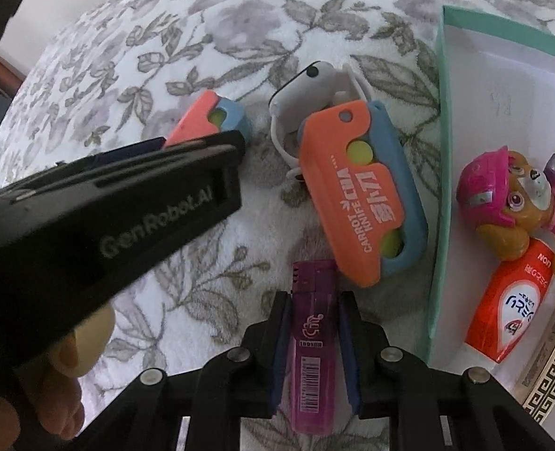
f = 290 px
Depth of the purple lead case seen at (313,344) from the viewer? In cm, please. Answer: About 10.9 cm
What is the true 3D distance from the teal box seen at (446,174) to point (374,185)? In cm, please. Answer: About 3.1 cm
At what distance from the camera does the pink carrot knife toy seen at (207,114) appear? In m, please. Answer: About 0.150 m
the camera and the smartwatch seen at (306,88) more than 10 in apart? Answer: No
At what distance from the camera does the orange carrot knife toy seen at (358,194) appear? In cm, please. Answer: About 10.3 cm
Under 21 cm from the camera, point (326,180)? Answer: Yes
